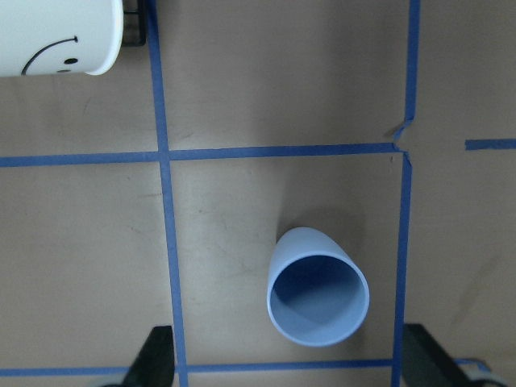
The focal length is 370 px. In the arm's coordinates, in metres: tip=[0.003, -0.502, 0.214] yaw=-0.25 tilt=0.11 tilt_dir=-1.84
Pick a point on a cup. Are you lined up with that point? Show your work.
Cup: pixel (317, 294)
Spot straight below the gripper: (272, 204)
Error right in the picture ≈ 0.042 m
Error up in the picture ≈ -0.081 m
Picture right, in the arm's axes = (cos(yaw), sin(yaw)) = (cos(-0.25), sin(-0.25)) = (0.969, -0.247)
Picture up, in the arm's axes = (-sin(yaw), cos(yaw)) = (0.247, 0.969)
Move = error right * picture right + error up * picture up = 0.042 * (0.969, -0.247) + (-0.081) * (0.247, 0.969) = (0.021, -0.089) m
Goal = tip + move = (0.003, -0.502) + (0.021, -0.089) = (0.024, -0.591) m
Length of the move = sqrt(0.021^2 + (-0.089)^2) = 0.091 m
Lined up (within 0.02 m)? 0.091 >= 0.02, so no
